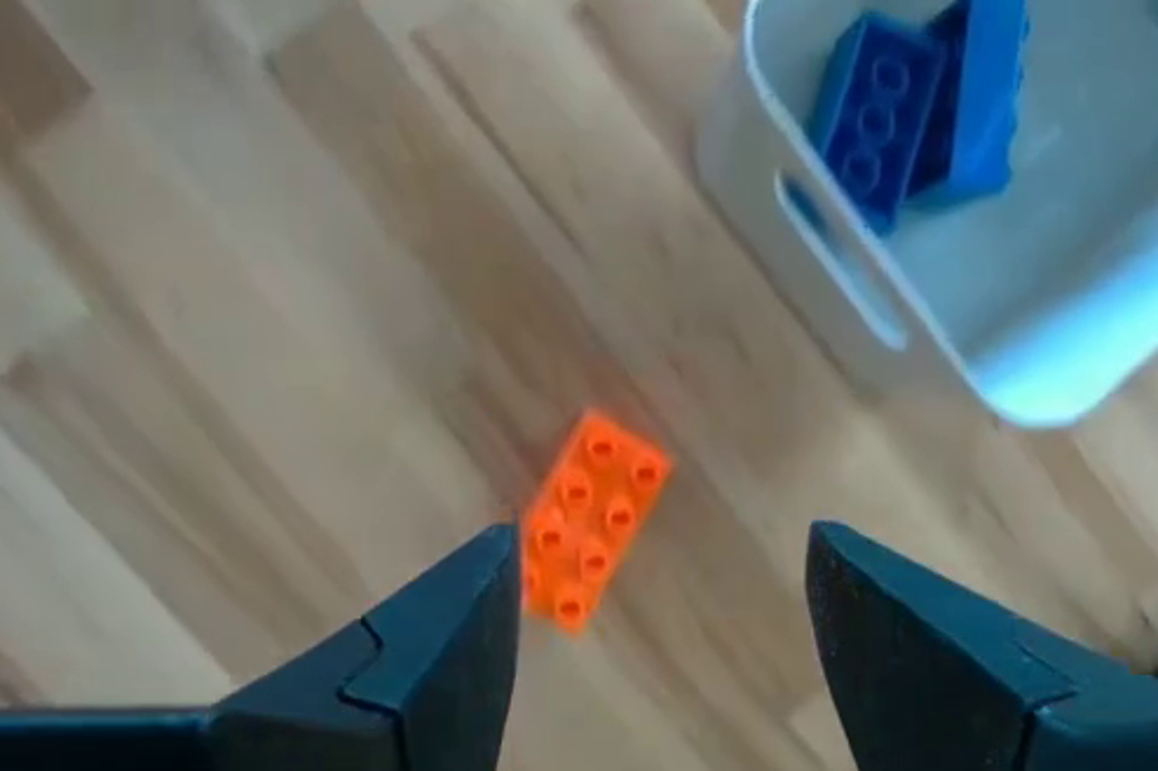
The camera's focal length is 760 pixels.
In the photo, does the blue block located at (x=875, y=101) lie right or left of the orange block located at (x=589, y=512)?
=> right
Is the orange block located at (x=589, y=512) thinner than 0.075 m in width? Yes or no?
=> yes
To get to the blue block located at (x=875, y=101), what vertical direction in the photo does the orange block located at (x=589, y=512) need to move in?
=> up
